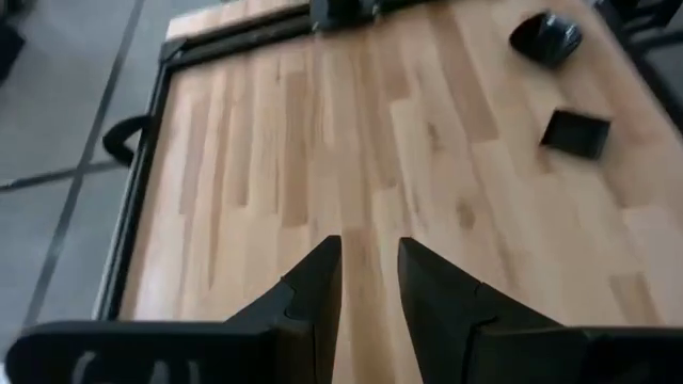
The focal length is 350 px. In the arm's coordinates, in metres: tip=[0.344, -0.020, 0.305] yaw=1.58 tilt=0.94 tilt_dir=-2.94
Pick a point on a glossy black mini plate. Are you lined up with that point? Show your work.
Glossy black mini plate: pixel (577, 131)
Where the gripper would land if it went straight down: (429, 365)
Gap right in the picture ≈ 0.208 m
Gap up in the picture ≈ 0.240 m
Picture right, in the arm's axes = (cos(yaw), sin(yaw)) = (cos(1.58), sin(1.58)) = (-0.009, 1.000)
Picture up, in the arm's axes = (-sin(yaw), cos(yaw)) = (-1.000, -0.009)
Move = gap right × picture right + gap up × picture up = 0.208 × (-0.009, 1.000) + 0.240 × (-1.000, -0.009) = (-0.242, 0.206) m
New position = tip + move = (0.344, -0.020) + (-0.242, 0.206) = (0.102, 0.186) m
Distance to move = √((-0.242)² + 0.206²) = 0.318 m
Lined up (within 0.02 m)? 0.318 ≥ 0.02, so no
